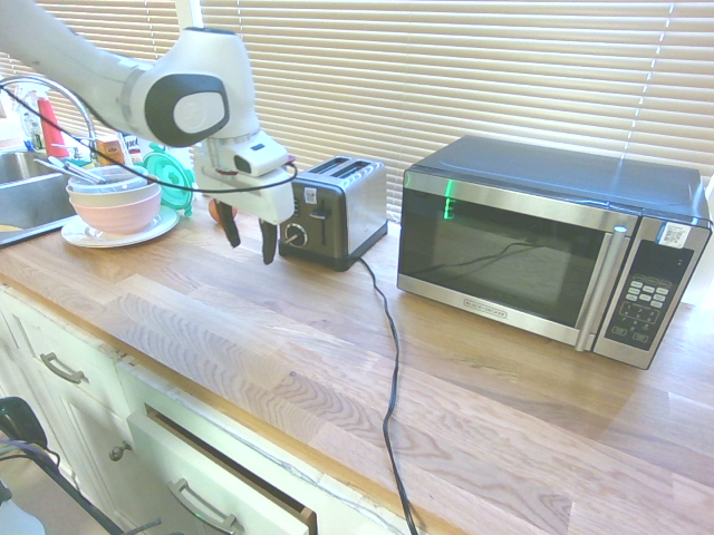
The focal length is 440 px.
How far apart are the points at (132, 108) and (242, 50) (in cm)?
15.6
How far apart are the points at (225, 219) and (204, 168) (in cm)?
8.9
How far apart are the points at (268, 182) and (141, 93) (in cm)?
18.3
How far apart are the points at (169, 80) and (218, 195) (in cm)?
23.5
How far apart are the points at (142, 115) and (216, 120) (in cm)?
8.4
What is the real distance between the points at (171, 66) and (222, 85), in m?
0.059
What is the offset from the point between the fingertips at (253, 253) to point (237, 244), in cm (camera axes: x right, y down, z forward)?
-3.3, -1.6, 1.6
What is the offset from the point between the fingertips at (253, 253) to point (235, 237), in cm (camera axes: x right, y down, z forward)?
-3.3, -2.8, 0.8
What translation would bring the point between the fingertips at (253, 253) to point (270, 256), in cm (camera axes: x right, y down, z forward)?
3.6, 0.7, -3.7
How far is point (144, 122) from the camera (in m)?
0.513
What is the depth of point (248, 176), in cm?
62.3
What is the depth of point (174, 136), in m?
0.523
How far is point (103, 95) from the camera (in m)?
0.541
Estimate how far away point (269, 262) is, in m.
0.735
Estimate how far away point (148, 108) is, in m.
0.499
